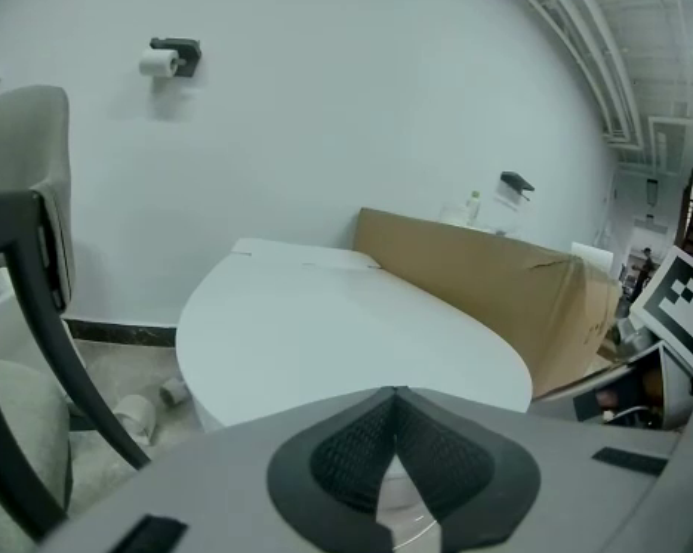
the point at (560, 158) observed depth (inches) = 47.5
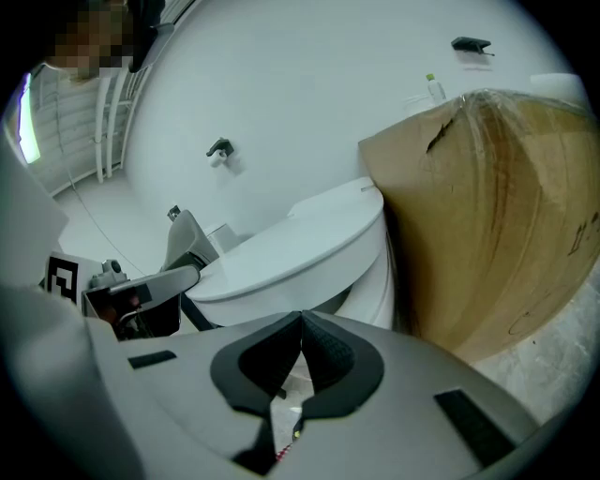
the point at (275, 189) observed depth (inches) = 36.7
